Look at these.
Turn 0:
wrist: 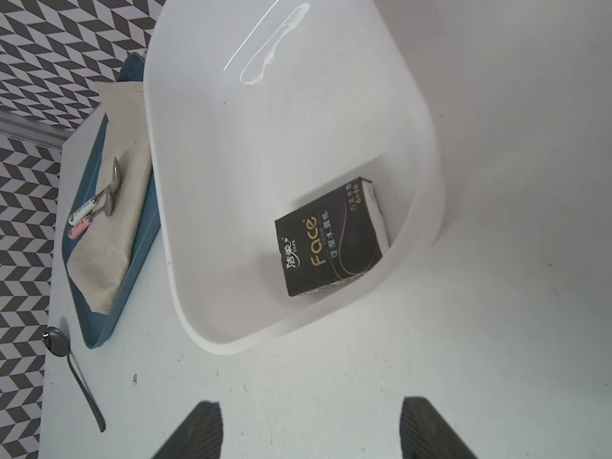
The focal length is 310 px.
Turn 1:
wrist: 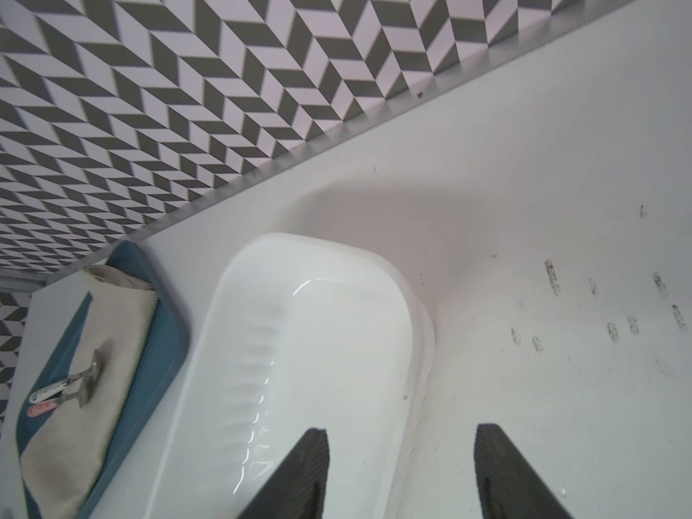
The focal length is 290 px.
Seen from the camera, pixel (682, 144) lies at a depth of 6.1 in.
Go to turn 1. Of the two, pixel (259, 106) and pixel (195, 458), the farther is pixel (259, 106).
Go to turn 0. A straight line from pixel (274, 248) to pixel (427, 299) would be 3.9 in long.
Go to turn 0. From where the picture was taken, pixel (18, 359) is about 20.7 in away.
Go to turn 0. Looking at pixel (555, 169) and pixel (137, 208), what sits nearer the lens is pixel (555, 169).
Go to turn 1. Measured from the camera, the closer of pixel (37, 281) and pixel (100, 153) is pixel (100, 153).
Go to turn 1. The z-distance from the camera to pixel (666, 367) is 5.3 in.
